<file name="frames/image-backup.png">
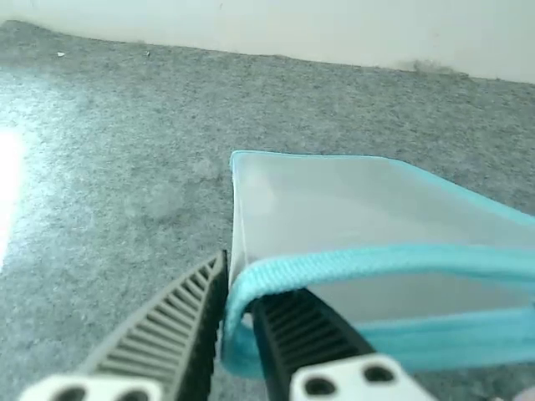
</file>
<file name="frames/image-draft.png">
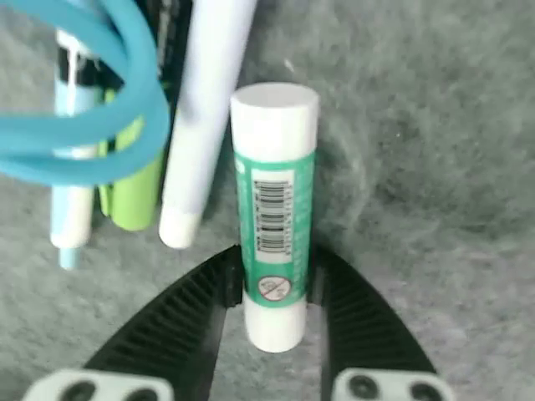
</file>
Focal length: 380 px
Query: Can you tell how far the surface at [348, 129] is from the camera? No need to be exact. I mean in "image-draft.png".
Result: 0.10 m.
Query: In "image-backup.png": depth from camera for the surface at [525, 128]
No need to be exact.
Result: 0.35 m.
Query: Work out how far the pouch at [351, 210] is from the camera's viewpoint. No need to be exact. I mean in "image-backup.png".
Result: 0.25 m.
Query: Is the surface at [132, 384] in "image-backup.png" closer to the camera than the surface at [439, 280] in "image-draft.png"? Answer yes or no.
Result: Yes.
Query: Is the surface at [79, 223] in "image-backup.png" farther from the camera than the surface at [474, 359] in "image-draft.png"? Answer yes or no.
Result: Yes.
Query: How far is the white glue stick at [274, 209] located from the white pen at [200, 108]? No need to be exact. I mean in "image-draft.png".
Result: 0.03 m.
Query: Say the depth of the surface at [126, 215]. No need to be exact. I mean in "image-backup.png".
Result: 0.28 m.
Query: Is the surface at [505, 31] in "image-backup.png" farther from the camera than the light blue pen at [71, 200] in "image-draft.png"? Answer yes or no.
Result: Yes.
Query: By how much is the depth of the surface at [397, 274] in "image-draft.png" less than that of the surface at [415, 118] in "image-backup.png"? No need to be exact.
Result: 0.23 m.
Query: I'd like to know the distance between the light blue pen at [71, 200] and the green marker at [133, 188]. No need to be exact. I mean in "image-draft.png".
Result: 0.02 m.
